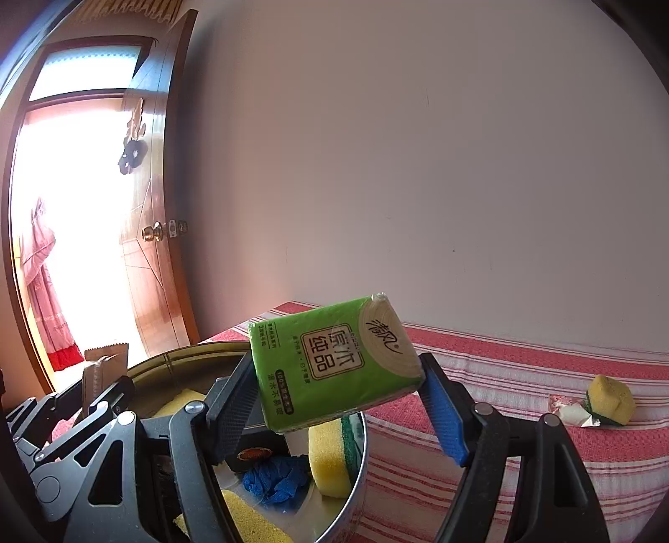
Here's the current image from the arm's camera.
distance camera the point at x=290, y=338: It's roughly 10.5 cm from the lens.
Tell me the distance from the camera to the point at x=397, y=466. 16.2 cm from the camera.
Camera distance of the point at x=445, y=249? Roughly 37.4 cm.
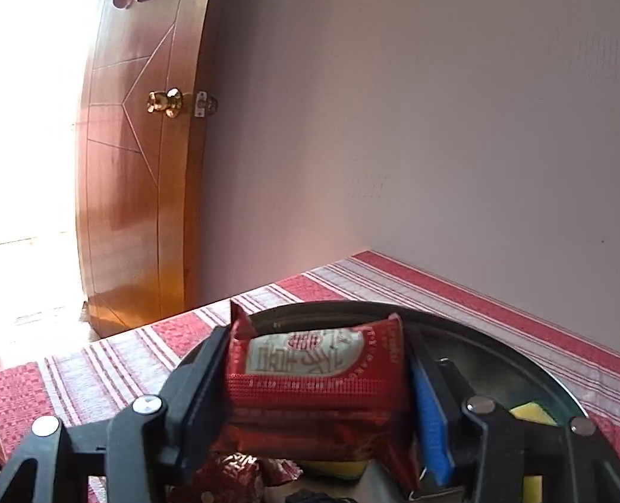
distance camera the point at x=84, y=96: It's roughly 102.6 cm from the lens.
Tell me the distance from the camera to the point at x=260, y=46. 67.2 cm from the camera.
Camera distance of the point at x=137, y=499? Roughly 4.8 cm.
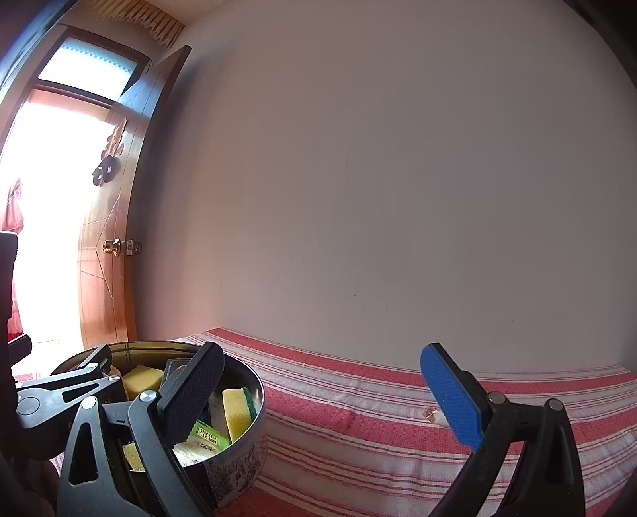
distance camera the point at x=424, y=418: It's roughly 24.8 cm from the lens.
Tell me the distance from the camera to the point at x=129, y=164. 68.6 cm from the camera.
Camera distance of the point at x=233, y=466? Roughly 11.9 cm.
